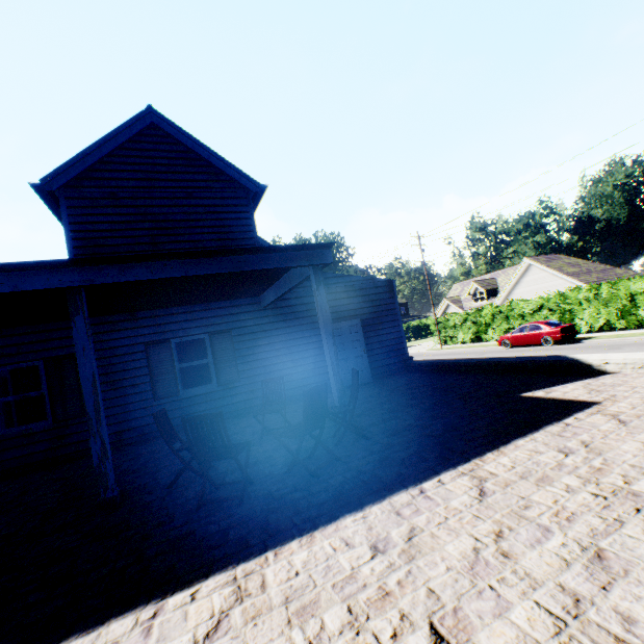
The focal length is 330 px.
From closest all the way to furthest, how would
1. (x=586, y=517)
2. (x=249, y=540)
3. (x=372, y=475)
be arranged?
(x=586, y=517), (x=249, y=540), (x=372, y=475)

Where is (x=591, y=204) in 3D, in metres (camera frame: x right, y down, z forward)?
(56.25, -24.46, 70.06)

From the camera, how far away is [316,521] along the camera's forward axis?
323 cm

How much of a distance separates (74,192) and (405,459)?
34.8 ft

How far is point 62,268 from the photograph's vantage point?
455cm

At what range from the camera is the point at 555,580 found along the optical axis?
2.05 meters

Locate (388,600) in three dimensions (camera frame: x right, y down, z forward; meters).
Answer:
(0.43, 1.80, 2.13)

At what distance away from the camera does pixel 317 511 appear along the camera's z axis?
343 cm

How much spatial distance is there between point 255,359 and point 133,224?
527cm

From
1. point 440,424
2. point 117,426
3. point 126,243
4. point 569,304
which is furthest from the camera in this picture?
point 569,304

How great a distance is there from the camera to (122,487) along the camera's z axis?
17.6 feet

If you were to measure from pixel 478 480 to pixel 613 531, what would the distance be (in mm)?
1177

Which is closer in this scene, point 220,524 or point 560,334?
point 220,524

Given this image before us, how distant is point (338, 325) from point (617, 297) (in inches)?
834

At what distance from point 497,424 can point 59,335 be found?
1012 centimetres

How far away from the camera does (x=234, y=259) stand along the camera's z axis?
550cm

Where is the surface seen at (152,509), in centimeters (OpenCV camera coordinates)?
(-220, 243, 427)

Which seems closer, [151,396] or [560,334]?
[151,396]

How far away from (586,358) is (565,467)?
491cm

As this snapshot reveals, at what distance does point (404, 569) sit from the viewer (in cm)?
238

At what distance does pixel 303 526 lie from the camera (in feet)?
10.4

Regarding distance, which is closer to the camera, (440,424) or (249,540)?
(249,540)

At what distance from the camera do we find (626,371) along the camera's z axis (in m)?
6.47
